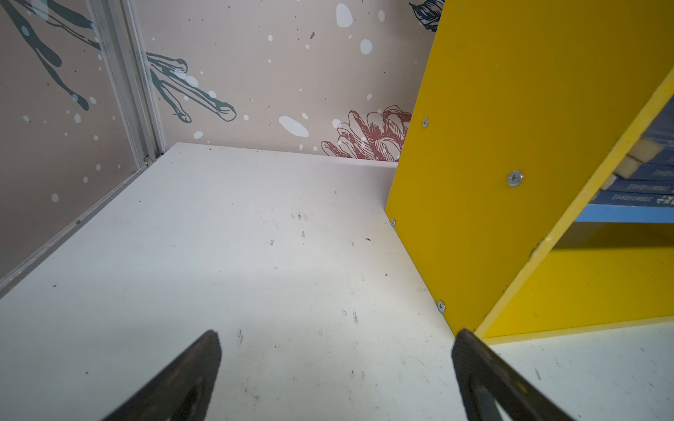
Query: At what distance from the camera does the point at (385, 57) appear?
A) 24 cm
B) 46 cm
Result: B
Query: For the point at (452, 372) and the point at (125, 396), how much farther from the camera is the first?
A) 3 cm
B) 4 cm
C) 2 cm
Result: B
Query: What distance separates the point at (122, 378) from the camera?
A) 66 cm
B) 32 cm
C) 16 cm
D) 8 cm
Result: C
